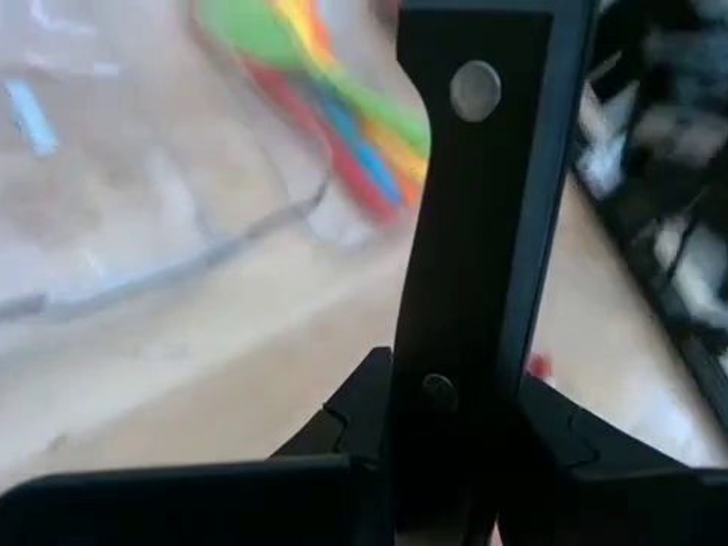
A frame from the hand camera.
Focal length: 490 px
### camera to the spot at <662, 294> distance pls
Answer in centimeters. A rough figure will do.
53 cm

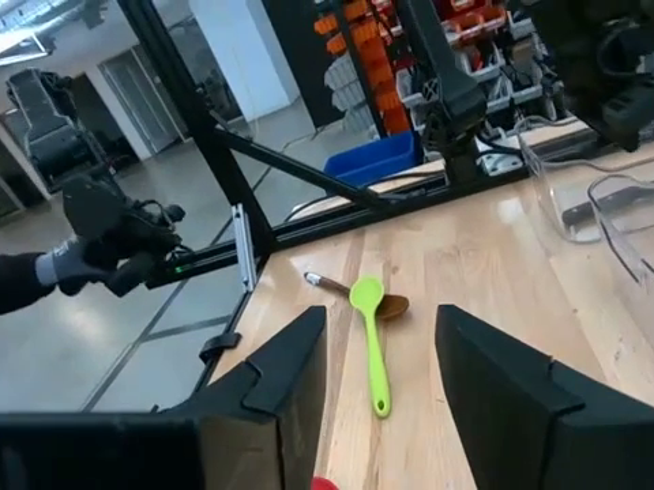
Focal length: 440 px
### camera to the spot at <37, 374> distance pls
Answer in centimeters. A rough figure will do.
277 cm

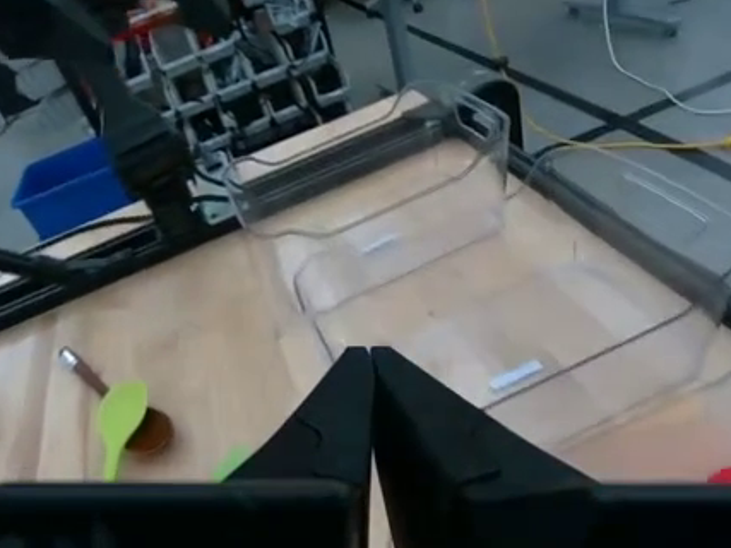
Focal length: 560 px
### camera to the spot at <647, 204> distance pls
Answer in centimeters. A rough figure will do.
44 cm

